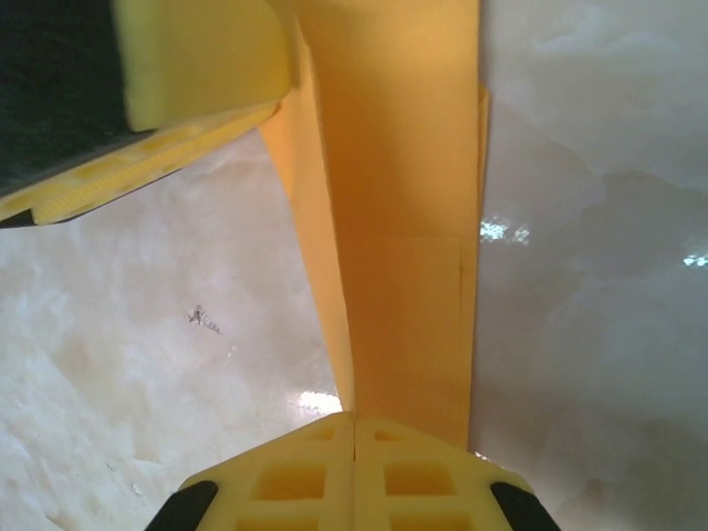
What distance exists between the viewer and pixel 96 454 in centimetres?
16.9

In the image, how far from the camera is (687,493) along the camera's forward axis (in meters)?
0.08

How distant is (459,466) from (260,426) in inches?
3.05

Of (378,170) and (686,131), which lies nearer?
(686,131)

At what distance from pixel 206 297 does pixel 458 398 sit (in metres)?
0.08

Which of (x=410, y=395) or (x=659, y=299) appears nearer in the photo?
(x=659, y=299)

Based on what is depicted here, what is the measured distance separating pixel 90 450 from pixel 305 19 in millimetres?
176

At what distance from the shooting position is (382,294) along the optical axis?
0.342 ft

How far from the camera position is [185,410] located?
0.471ft

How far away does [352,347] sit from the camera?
108 millimetres

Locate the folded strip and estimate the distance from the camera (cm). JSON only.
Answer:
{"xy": [404, 221], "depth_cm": 10.0}

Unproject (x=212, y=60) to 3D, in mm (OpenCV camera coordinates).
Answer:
(-22, -32, 66)

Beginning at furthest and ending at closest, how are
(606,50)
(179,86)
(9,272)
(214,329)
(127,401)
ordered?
(9,272) → (127,401) → (214,329) → (606,50) → (179,86)

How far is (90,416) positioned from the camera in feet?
0.55

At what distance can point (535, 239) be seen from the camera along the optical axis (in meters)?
0.09

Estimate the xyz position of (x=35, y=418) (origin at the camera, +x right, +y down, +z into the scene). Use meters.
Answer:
(-0.139, 0.065, 0.187)

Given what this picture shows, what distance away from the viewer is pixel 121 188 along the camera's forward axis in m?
0.09

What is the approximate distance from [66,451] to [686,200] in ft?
0.73
